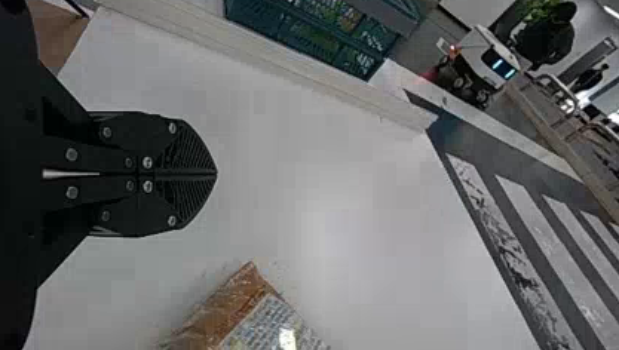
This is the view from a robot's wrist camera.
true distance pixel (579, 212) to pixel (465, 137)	2.05m
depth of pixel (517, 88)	6.54m
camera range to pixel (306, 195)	0.37m
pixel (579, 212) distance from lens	3.93m
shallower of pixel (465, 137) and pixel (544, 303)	Pixel (544, 303)
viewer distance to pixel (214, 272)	0.26m
